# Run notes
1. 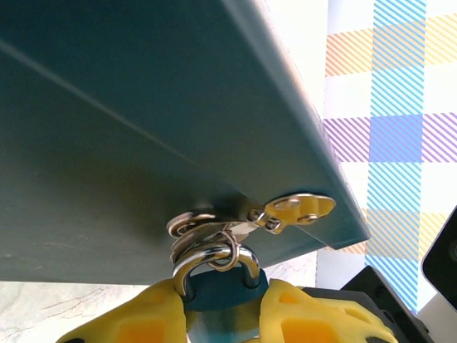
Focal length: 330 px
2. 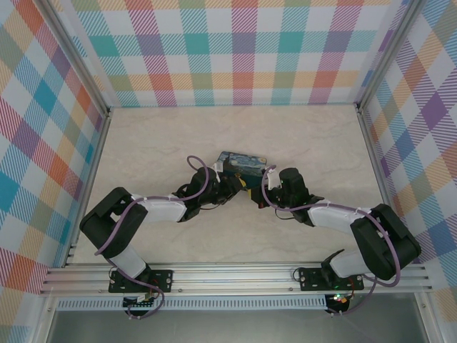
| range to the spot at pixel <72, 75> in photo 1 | 1.6 inches |
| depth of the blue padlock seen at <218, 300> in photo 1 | 3.3 inches |
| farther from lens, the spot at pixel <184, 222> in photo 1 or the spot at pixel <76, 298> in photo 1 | The spot at pixel <76, 298> in photo 1 |
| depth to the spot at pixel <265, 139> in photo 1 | 2.3 inches |
